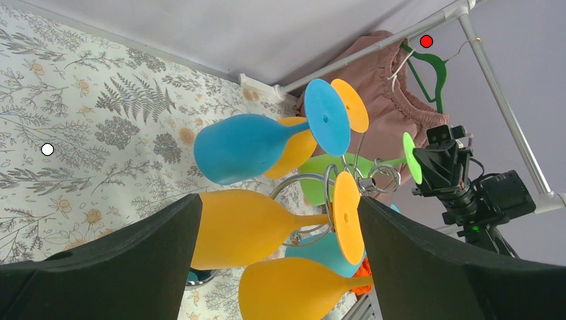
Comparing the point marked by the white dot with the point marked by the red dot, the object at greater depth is the point marked by the red dot.
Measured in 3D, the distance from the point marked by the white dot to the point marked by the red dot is 94 centimeters.
